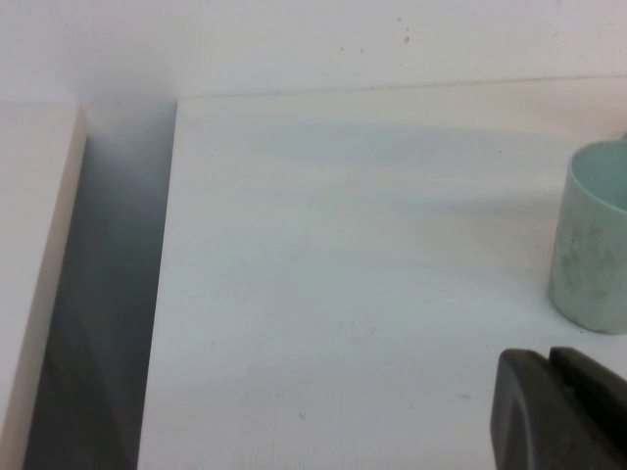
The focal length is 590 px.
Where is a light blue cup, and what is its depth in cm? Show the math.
Position in the image: (589, 269)
Opposite edges: (588, 146), (588, 328)
Size in pixels = 328 - 146 = 182 px
Real size ≈ 10.1 cm
Distance from the camera = focal length * real size / size in pixels = 590 * 10.1 / 182 = 32.7 cm
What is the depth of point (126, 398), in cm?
86.8
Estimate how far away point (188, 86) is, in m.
0.614
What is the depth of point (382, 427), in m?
0.297
